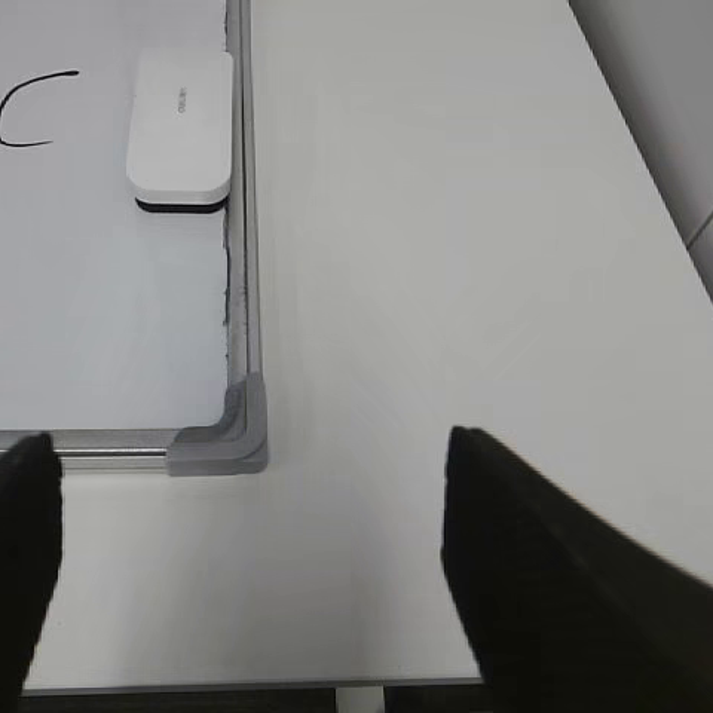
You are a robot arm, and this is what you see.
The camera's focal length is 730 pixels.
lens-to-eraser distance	44.4 centimetres
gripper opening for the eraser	6.1 centimetres
